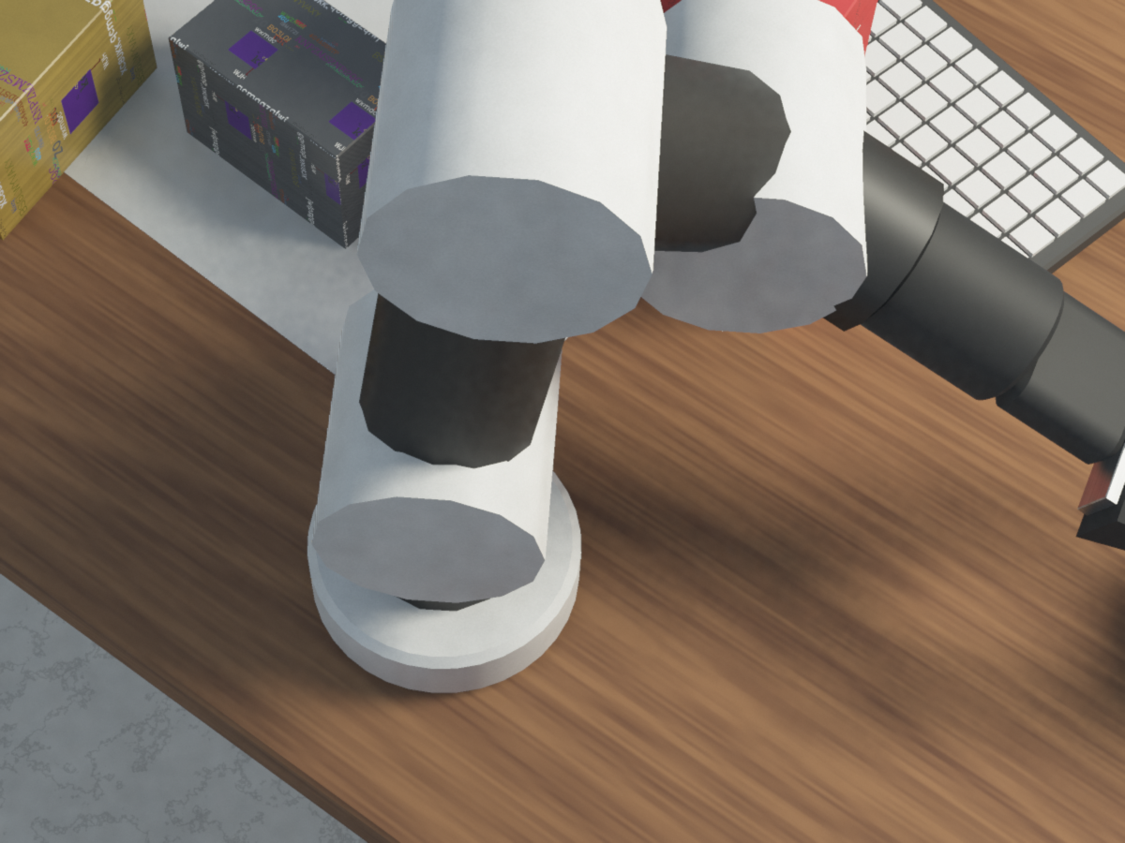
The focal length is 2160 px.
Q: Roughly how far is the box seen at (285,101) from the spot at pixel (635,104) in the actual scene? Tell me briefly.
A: roughly 39.0 centimetres
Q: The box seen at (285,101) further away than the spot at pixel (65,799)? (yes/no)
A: no
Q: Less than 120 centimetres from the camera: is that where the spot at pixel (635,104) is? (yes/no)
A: yes
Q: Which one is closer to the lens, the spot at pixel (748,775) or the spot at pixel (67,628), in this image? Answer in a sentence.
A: That would be the spot at pixel (748,775).
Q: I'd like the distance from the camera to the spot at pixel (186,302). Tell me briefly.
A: Maybe 107.3 centimetres.
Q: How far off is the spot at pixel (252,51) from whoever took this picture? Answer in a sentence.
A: The spot at pixel (252,51) sits about 105.6 centimetres away.
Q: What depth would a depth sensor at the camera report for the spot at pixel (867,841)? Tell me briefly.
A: Estimated at 94.3 centimetres.
